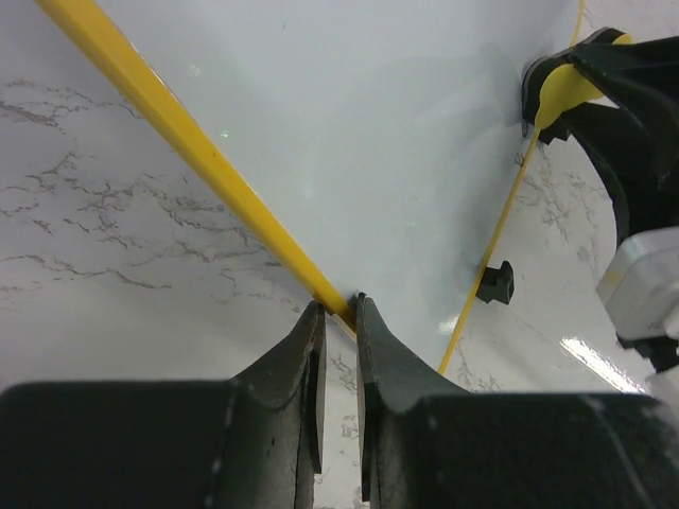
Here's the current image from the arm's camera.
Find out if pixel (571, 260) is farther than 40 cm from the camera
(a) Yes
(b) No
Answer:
b
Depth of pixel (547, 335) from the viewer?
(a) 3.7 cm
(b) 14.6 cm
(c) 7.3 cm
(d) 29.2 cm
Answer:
d
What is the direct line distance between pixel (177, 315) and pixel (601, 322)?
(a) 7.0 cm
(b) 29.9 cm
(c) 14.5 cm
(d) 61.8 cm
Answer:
b
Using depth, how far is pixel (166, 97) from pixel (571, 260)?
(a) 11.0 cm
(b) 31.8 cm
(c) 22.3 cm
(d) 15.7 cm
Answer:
b
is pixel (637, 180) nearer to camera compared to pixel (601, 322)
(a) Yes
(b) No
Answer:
a
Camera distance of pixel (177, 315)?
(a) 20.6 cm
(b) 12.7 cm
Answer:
a
